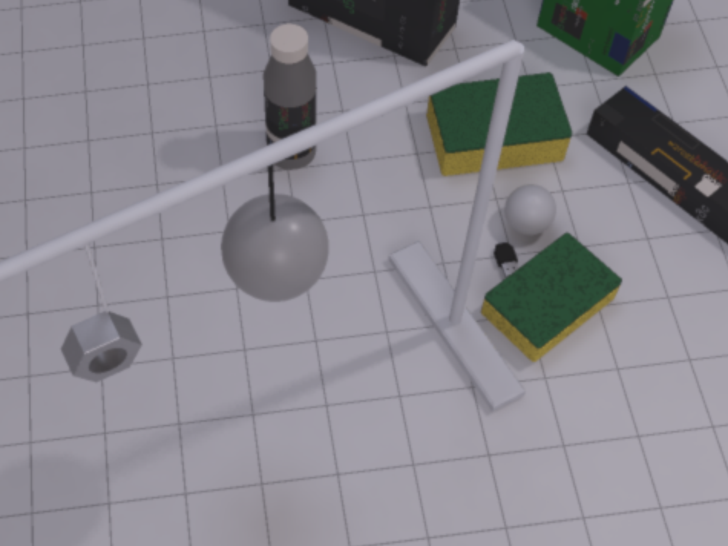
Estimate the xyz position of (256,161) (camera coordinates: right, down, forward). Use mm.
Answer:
(-58, -60, 620)

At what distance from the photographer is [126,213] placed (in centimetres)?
59.8

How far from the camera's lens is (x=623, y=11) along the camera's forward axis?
40.97 inches

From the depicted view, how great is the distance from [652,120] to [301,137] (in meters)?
0.491

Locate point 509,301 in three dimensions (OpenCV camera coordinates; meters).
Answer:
(0.115, 0.023, 0.932)

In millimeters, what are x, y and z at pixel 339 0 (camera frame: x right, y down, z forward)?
(-24, -254, 1089)

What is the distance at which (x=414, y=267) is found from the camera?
96.6 centimetres

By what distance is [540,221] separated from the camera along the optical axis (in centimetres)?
97.2

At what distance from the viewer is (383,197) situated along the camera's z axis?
101.7cm

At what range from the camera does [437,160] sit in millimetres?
1038

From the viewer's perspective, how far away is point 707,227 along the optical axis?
1011 millimetres

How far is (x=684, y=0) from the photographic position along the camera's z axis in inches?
45.38

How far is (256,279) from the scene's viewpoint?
684 millimetres
